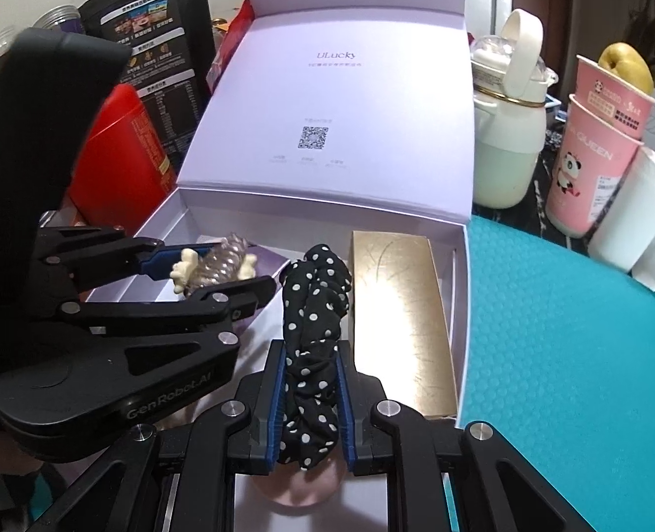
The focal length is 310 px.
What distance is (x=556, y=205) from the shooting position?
0.25m

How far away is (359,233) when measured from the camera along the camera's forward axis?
0.17 m

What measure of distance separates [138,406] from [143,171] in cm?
21.5

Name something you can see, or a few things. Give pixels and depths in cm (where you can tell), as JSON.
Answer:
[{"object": "gold box", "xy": [401, 317], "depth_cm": 13.2}, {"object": "teal mat", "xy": [564, 351], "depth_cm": 16.4}, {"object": "black polka-dot scrunchie", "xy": [314, 326], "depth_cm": 11.2}, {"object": "paper roll", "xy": [644, 222]}, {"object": "white bottle", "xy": [510, 128], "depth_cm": 19.9}]

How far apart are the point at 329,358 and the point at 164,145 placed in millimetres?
290

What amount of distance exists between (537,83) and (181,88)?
0.33m

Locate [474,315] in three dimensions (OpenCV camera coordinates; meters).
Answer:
(0.102, 0.034, 0.193)

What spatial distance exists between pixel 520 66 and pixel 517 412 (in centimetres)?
23.9

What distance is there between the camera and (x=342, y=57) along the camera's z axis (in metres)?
0.21

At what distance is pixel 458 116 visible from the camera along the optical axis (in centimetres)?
18.2

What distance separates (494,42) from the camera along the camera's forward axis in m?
0.18

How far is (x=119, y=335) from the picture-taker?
0.08m

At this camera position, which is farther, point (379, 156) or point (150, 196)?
point (150, 196)

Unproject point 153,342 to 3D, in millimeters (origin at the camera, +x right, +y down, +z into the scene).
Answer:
(-52, 23, 80)

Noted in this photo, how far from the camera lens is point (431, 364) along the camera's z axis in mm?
117

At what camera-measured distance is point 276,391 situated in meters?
0.08

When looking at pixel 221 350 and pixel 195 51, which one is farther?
pixel 195 51

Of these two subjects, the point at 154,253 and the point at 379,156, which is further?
the point at 379,156
